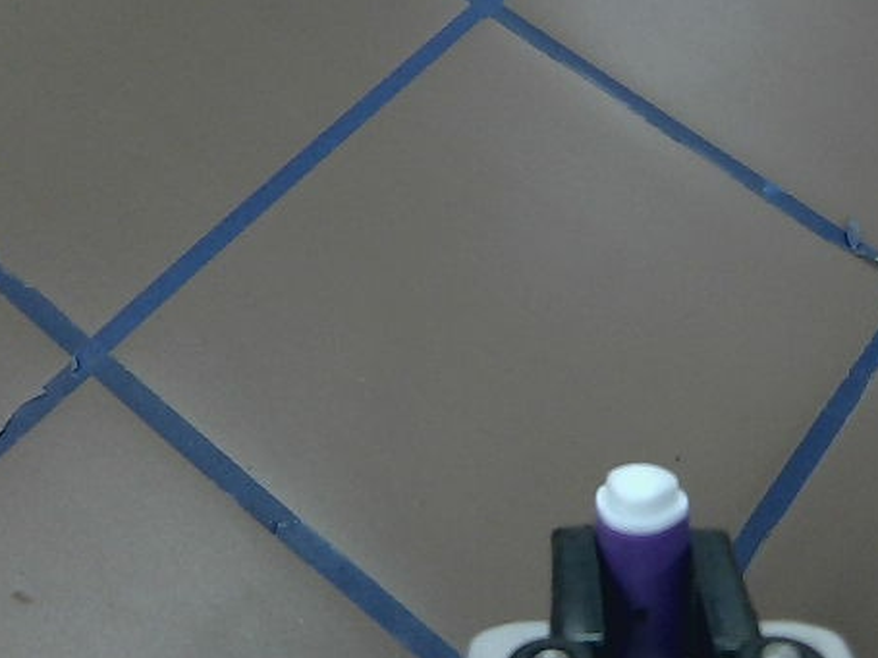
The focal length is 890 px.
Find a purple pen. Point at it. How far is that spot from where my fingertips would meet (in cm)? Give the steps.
Where the fingertips would meet: at (640, 584), depth ≈ 16.0 cm
Purple pen: at (639, 502), depth ≈ 13.7 cm
Ahead = object depth − fingertip depth = 13.7 − 16.0 = -2.3 cm
Right of the fingertips ≈ -0.2 cm
Down from the fingertips ≈ -2.1 cm
Distance = √(ahead² + right² + down²) = √((-2.3)² + (-0.2)² + (-2.1)²) = 3.1 cm
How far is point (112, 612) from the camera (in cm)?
31.0
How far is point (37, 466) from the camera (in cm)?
33.0
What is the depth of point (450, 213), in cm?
39.0
